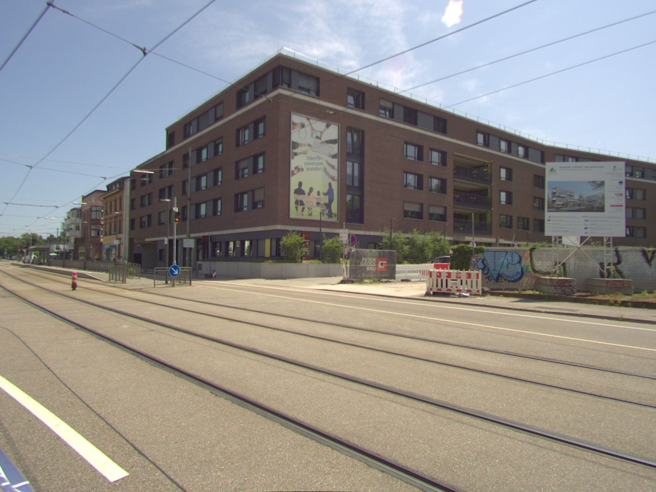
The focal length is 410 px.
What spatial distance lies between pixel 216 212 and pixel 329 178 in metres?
12.5

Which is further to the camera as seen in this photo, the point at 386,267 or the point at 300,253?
the point at 300,253

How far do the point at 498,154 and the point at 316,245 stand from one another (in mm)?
29178

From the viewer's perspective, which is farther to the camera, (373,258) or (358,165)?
(358,165)

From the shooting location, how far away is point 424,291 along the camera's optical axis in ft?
66.0

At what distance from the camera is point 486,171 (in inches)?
1979

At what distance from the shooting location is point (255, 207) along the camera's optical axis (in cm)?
3491

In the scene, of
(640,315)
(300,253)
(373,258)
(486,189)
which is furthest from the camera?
(486,189)

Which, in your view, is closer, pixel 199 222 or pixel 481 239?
pixel 199 222

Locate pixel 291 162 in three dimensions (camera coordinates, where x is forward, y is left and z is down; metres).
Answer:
(32.73, 2.98, -6.49)

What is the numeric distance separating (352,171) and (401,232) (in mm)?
6908

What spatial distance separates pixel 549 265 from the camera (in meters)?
18.4

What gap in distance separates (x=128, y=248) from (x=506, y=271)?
57274 millimetres

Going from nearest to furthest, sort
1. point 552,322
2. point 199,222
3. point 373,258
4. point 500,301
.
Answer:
point 552,322 < point 500,301 < point 373,258 < point 199,222

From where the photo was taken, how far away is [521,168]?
53.7m

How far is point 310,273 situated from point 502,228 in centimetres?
3037

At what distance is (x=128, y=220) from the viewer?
6272 cm

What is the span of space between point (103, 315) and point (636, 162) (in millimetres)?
78453

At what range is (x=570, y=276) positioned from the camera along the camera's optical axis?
18233 millimetres

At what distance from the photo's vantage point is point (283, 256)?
103 feet

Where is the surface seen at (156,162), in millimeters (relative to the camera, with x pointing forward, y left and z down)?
(53135, 22761, -10777)

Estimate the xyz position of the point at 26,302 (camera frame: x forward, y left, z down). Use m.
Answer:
(13.25, 10.05, 1.82)

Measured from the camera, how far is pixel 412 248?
38.9 m
